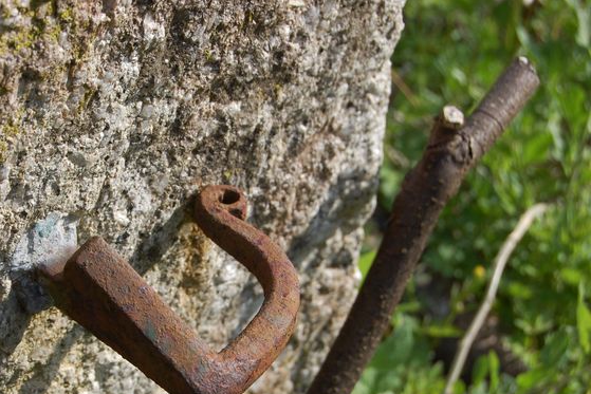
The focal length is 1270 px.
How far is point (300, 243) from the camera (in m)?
0.68
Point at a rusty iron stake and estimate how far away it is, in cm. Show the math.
Location: (164, 330)
Endpoints: (54, 300), (295, 315)
Apparent span = sqrt((295 - 54)^2 + (315 - 300)^2) = 241 px
Physical span: about 10.0 cm
Distance = focal length * physical span / apparent span = 1270 * 10.0 / 241 = 52.7 cm
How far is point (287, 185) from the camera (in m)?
0.65
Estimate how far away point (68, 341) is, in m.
0.58
